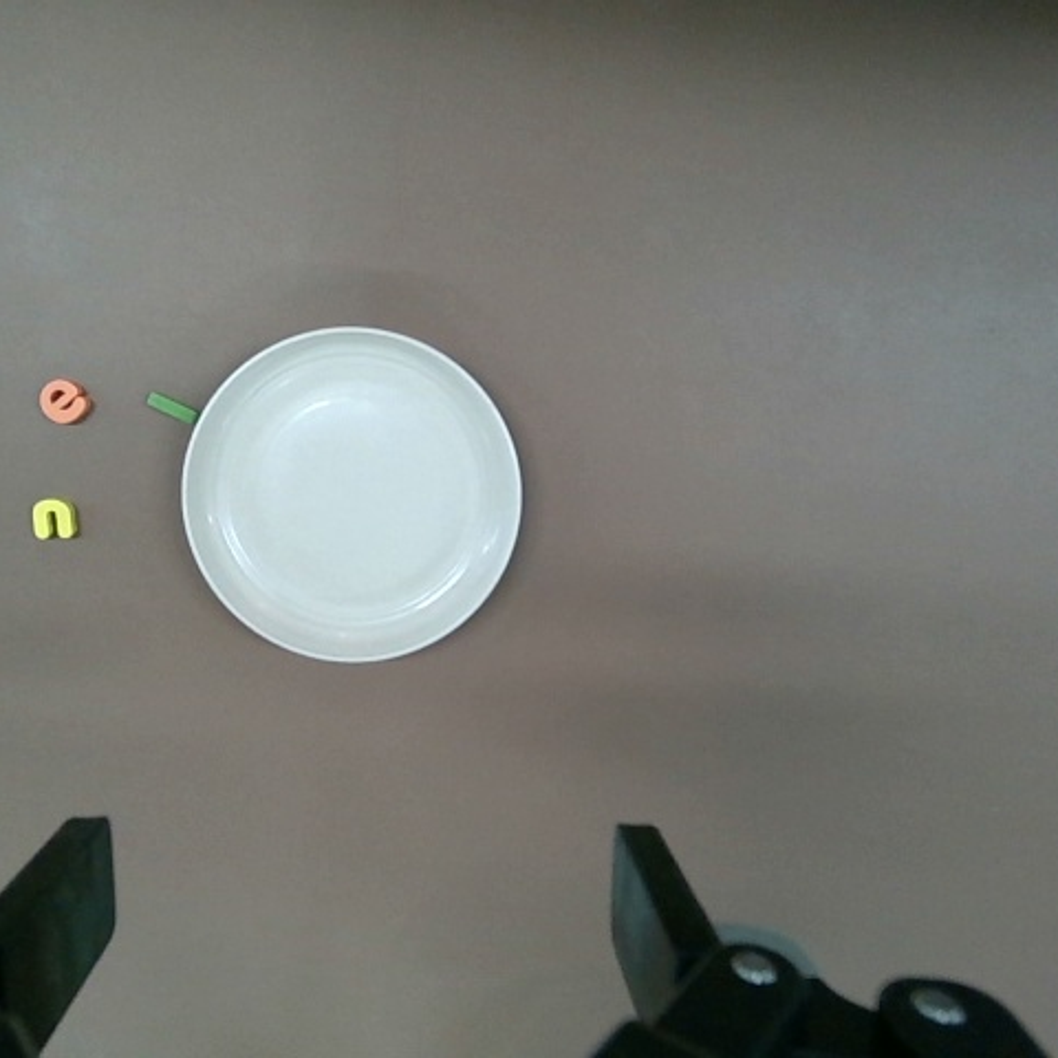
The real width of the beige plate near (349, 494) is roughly 20 cm.
